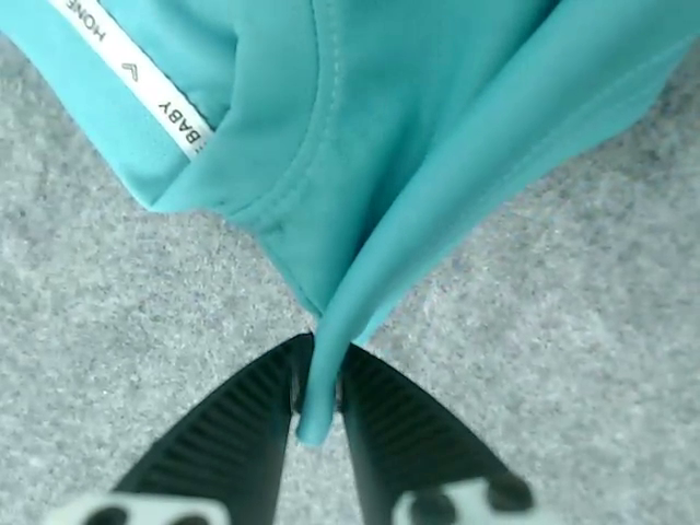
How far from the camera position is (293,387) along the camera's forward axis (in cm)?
11.8

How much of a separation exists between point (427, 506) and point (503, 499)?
0.039 feet

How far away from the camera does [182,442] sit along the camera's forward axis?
0.297ft

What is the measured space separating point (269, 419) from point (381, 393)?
0.026m

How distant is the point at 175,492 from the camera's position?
79mm

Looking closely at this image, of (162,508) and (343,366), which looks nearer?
(162,508)

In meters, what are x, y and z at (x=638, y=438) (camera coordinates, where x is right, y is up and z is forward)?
(0.101, -0.061, 0.169)

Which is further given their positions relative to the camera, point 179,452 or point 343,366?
point 343,366

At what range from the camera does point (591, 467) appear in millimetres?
175

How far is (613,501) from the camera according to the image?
18.2 centimetres

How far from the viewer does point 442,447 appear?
9.2 cm

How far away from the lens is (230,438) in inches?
3.70

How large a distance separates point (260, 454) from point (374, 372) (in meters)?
0.037

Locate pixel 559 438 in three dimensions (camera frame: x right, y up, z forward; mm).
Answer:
(74, -61, 169)

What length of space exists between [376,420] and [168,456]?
0.040 metres

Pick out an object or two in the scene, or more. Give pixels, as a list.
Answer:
- white woven label (137,76)

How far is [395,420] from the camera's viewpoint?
0.333ft
